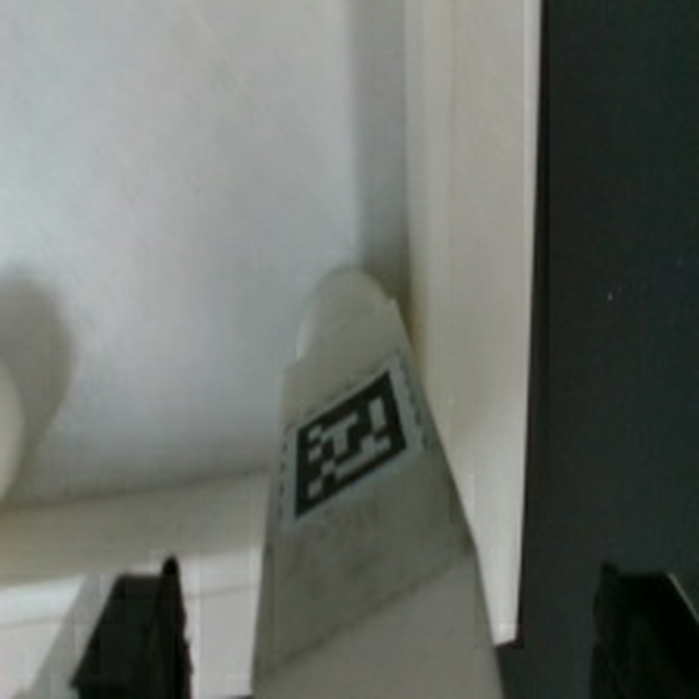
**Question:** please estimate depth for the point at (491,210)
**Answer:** 0.121 meters from the camera.

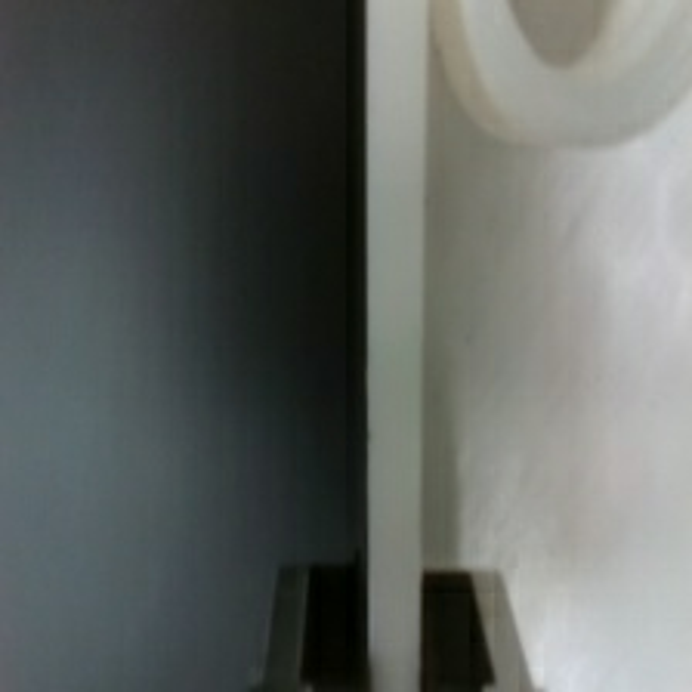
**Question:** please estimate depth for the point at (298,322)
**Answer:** 0.105 meters from the camera.

